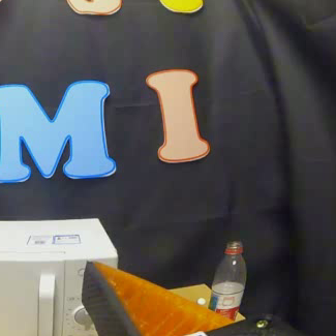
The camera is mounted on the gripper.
| range the vertical handle at pixel 46,314 to the plastic bottle at pixel 227,280 (cm) | 30 |
| more remote of point 202,208 and the plastic bottle at pixel 227,280 | point 202,208 |
| point 200,236 or the vertical handle at pixel 46,314 in front | vertical handle at pixel 46,314 |
| point 80,258 range from camera (cm) | 43 |
| camera range to point 239,273 (cm) | 55 |
| further back: point 273,147 or point 10,306 | point 273,147 |
| measured distance point 202,208 to point 69,248 (cm) | 54 |
